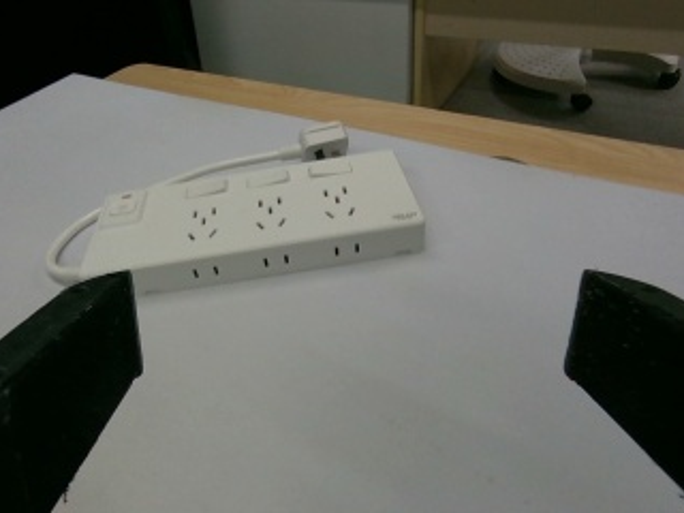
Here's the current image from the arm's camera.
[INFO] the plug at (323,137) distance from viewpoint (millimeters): 348
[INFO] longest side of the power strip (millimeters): 210
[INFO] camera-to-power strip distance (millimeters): 293
